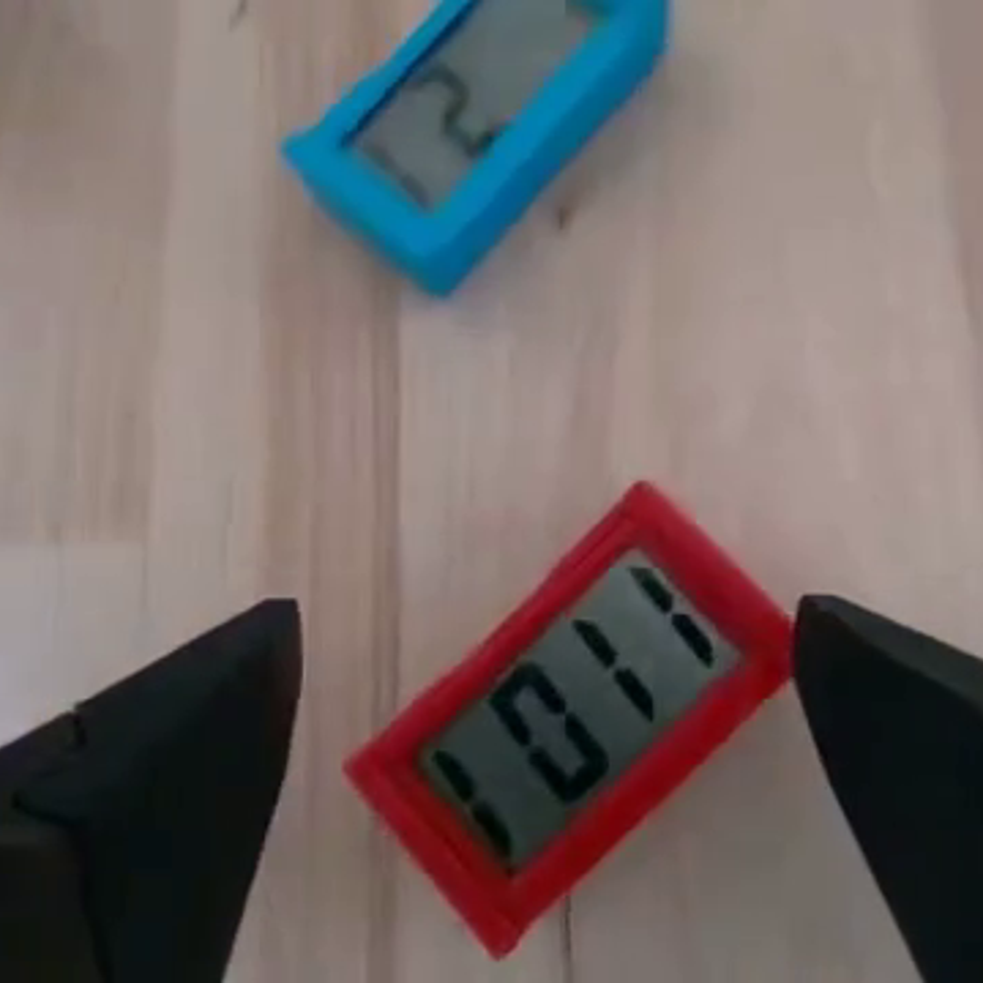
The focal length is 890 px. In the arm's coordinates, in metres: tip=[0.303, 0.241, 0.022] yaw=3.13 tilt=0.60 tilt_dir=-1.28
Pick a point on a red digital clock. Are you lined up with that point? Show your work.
Red digital clock: pixel (577, 703)
Going straight down, the gripper lands at: (576, 644)
Gap right in the picture: about 0.000 m
Gap up in the picture: about -0.009 m
Picture right, in the arm's axes = (cos(yaw), sin(yaw)) = (cos(3.13), sin(3.13)) = (-1.000, 0.012)
Picture up, in the arm's axes = (-sin(yaw), cos(yaw)) = (-0.012, -1.000)
Move = gap right * picture right + gap up * picture up = 0.000 * (-1.000, 0.012) + (-0.009) * (-0.012, -1.000) = (0.000, 0.009) m
New position = tip + move = (0.303, 0.241) + (0.000, 0.009) = (0.303, 0.250) m
Distance to move = sqrt(0.000^2 + 0.009^2) = 0.009 m
Lined up (within 0.02 m)? 0.009 < 0.02, so yes
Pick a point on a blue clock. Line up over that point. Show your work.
Blue clock: pixel (476, 124)
Going straight down, the gripper lands at: (576, 644)
Gap right in the picture: about -0.015 m
Gap up in the picture: about 0.087 m
Picture right, in the arm's axes = (cos(yaw), sin(yaw)) = (cos(3.13), sin(3.13)) = (-1.000, 0.012)
Picture up, in the arm's axes = (-sin(yaw), cos(yaw)) = (-0.012, -1.000)
Move = gap right * picture right + gap up * picture up = -0.015 * (-1.000, 0.012) + 0.087 * (-0.012, -1.000) = (0.014, -0.087) m
New position = tip + move = (0.303, 0.241) + (0.014, -0.087) = (0.317, 0.154) m
Distance to move = sqrt(0.014^2 + (-0.087)^2) = 0.088 m
Lined up before moving (within 0.02 m)? 0.088 >= 0.02, so no
